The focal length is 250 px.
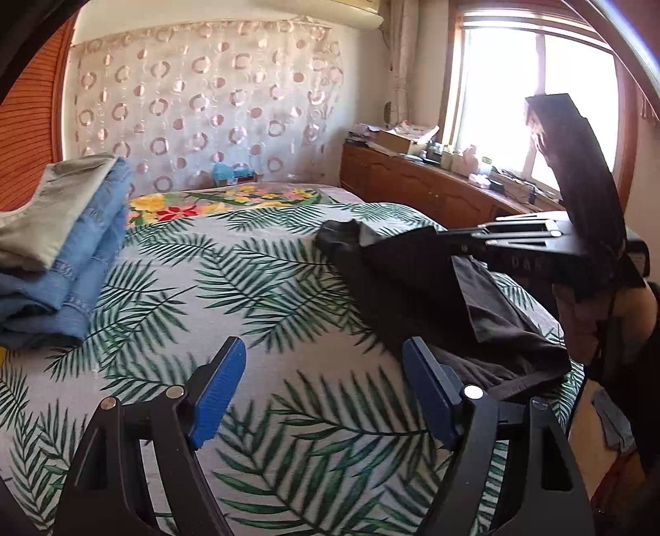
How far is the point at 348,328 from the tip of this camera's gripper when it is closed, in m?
0.082

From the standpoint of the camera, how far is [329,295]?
0.788 ft

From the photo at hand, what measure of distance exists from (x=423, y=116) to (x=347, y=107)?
65.8 centimetres

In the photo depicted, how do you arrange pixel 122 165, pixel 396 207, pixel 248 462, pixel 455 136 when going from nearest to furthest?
pixel 248 462 → pixel 122 165 → pixel 396 207 → pixel 455 136

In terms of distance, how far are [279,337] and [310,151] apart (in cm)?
207.1

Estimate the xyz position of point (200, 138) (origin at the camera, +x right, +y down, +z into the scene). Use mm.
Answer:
(-914, -1039, 1537)

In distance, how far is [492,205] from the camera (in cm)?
104.6

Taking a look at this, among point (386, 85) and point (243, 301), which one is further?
point (386, 85)

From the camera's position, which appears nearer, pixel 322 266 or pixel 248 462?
pixel 248 462

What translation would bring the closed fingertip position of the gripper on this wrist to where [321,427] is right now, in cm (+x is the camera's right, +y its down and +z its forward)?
(-0.1, 5.6, 0.6)

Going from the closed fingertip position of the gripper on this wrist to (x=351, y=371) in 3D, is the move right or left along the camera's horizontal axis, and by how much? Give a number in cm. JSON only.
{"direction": "right", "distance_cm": 2.0}

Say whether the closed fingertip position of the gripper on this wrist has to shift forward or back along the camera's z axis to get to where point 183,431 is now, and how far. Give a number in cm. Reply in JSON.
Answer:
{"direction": "back", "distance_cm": 7.4}

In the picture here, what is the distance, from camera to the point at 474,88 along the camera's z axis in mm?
1246

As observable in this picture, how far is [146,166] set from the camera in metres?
1.443

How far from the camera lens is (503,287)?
284mm

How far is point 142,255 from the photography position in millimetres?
254

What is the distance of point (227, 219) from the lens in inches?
13.65

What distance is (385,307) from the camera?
0.215 metres

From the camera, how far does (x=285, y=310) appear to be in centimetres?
21.8

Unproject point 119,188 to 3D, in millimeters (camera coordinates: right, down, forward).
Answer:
(-250, -110, 223)

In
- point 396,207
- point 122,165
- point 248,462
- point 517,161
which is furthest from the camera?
point 517,161

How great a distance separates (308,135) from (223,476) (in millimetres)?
2165

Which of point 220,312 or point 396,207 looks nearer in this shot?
point 220,312

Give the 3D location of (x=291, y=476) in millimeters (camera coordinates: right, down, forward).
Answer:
(-17, 108, 108)

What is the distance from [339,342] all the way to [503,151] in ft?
6.069

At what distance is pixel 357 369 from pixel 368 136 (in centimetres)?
207.2

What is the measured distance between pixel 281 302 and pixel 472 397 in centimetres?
18.1
